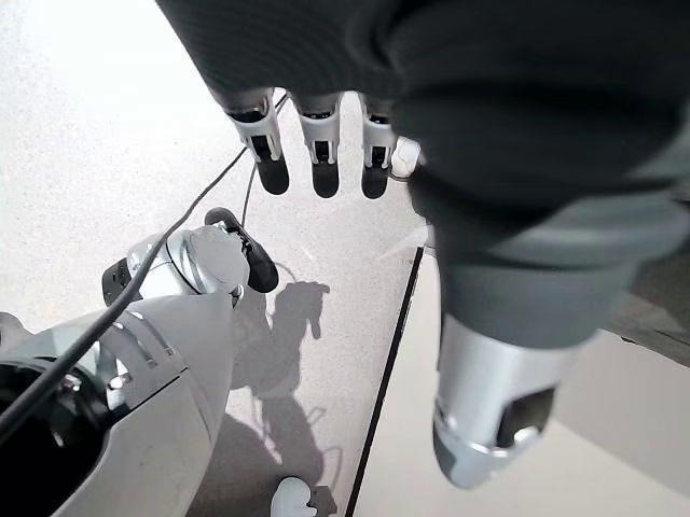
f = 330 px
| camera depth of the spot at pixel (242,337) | 75.7 cm |
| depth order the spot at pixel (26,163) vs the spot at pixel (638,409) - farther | The spot at pixel (26,163) |
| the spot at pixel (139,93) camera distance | 59.9 cm |
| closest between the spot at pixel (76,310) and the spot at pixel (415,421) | The spot at pixel (76,310) |
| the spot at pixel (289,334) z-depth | 78.7 cm |
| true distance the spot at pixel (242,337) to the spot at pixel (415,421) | 43.5 cm |
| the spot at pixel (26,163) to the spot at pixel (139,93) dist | 22.3 cm |
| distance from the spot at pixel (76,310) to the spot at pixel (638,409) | 88.3 cm |
